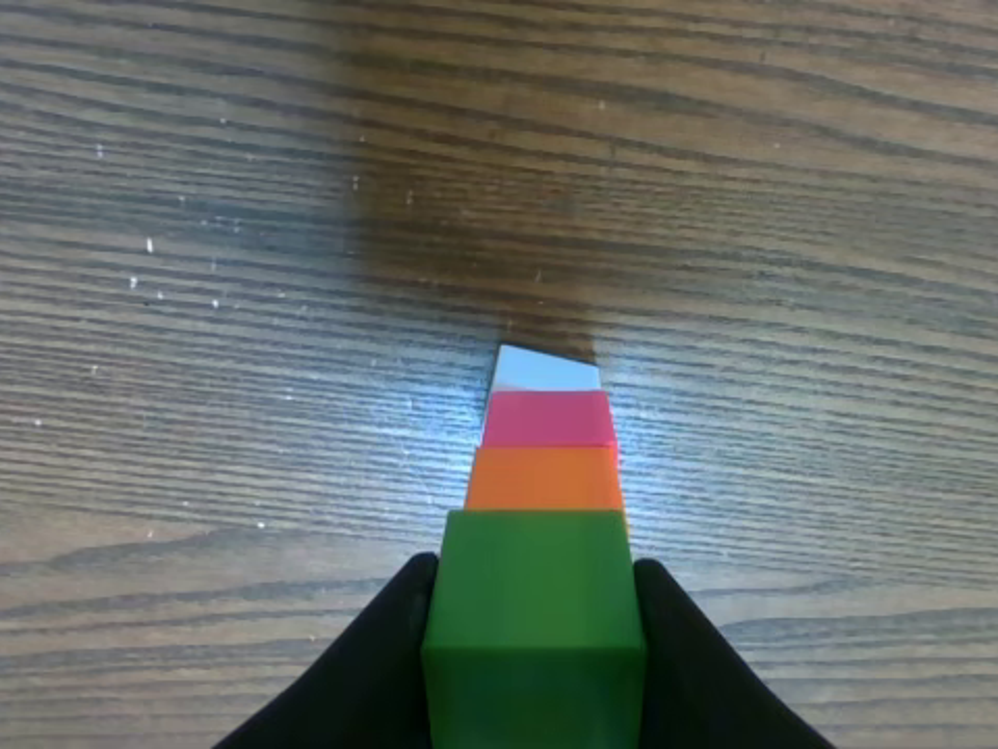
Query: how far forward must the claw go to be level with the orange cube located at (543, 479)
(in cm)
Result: 1.2 centimetres
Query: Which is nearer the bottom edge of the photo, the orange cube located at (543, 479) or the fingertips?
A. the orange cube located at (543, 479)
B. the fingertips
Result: B
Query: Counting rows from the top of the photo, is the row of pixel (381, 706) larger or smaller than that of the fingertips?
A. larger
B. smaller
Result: A
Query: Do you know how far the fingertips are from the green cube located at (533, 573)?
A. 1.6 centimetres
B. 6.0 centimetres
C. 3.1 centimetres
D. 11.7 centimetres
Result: A
